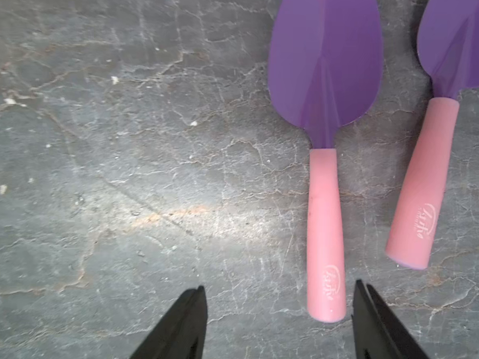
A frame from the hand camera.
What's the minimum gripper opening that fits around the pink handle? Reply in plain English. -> Something like 0.022 m.
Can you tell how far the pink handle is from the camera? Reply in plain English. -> I'd say 0.170 m.
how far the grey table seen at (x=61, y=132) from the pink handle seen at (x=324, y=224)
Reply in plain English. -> Straight line: 0.176 m.
